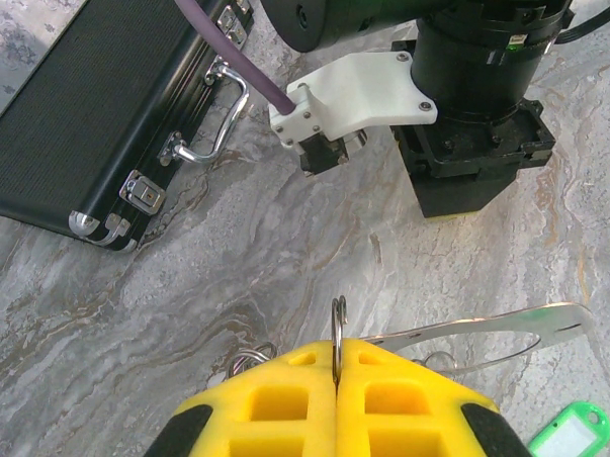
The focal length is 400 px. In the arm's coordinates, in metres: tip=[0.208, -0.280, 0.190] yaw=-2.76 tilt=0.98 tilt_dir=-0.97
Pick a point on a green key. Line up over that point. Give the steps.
Green key: at (573, 433)
Where the gripper would land: (424, 404)
Error right in the picture ≈ 0.076 m
Error up in the picture ≈ -0.015 m
Picture right, in the arm's axes = (cos(yaw), sin(yaw)) = (cos(-2.76), sin(-2.76)) = (-0.928, -0.372)
Picture up, in the arm's axes = (-sin(yaw), cos(yaw)) = (0.372, -0.928)
Move = error right × picture right + error up × picture up = 0.076 × (-0.928, -0.372) + (-0.015) × (0.372, -0.928) = (-0.076, -0.014) m
Goal = tip + move = (0.208, -0.280) + (-0.076, -0.014) = (0.132, -0.294) m
Length of the move = √((-0.076)² + (-0.014)²) = 0.077 m
Lined up before moving (within 0.02 m)? 0.077 ≥ 0.02, so no
